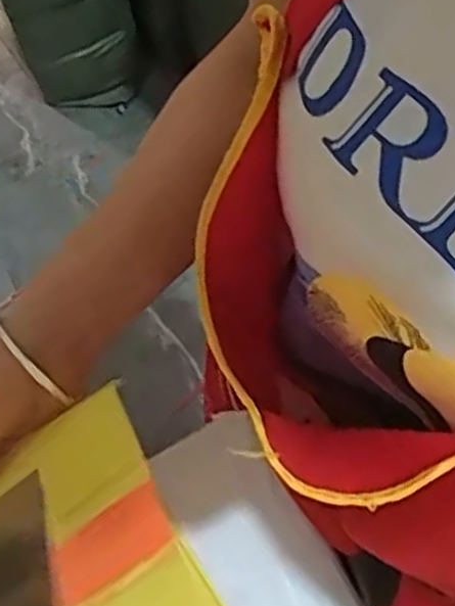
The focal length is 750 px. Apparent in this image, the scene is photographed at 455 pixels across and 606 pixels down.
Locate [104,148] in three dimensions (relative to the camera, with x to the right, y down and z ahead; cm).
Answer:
(-27.7, -34.8, 164.3)

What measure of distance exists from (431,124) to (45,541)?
0.22 m

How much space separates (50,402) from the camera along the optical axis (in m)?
0.36

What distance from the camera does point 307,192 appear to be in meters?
0.22

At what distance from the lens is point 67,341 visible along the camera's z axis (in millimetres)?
374

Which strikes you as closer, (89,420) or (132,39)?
(89,420)

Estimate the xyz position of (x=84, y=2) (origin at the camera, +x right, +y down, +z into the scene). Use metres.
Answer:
(-0.283, -0.589, 1.388)

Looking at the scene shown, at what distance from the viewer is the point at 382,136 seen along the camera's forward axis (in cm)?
19.5

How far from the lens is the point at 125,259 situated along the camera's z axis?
15.27 inches

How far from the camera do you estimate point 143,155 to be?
392 millimetres

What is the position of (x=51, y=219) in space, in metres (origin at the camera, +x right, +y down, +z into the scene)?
(-0.373, -0.180, 1.572)

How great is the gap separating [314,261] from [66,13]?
133.0cm

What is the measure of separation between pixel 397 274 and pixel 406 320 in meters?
0.01

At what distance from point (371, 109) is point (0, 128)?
1591 mm

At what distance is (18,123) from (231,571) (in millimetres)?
1417

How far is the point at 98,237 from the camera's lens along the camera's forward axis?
38.7 centimetres

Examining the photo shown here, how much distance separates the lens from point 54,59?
1.48 metres

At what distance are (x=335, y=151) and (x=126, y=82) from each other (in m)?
1.51

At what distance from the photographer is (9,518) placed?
0.33m
